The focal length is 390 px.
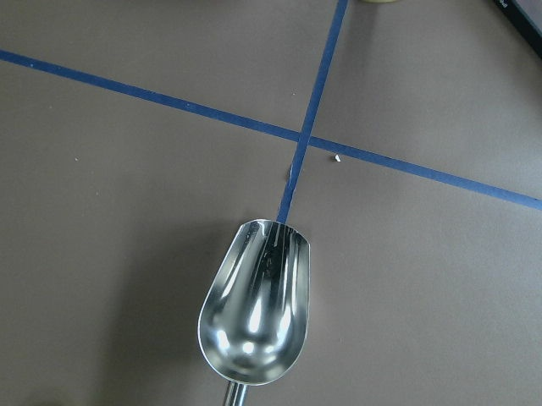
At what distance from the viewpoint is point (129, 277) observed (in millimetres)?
390

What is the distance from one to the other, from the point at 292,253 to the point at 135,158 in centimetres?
18.5

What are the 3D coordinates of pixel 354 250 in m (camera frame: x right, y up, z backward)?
(0.084, -0.050, -0.397)

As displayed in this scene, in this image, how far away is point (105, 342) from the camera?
15.16 inches

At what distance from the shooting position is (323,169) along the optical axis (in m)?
0.401

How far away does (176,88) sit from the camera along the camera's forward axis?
1.318 ft

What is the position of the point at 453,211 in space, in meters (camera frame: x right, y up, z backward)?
(0.186, -0.010, -0.402)

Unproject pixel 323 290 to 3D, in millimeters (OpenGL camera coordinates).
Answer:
(52, -90, -395)

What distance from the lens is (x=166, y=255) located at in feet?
1.286

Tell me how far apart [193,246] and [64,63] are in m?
0.229

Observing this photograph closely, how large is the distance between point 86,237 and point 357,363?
0.298m

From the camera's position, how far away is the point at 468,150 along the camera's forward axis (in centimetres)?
40.6

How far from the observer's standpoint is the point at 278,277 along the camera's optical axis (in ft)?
1.225

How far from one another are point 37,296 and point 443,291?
15.96 inches

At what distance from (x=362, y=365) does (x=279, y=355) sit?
94mm

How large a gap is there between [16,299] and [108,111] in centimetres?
20.8

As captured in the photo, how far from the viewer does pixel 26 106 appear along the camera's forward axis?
0.397 m

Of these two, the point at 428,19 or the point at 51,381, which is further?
the point at 428,19

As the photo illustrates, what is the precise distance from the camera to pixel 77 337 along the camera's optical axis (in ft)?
1.261
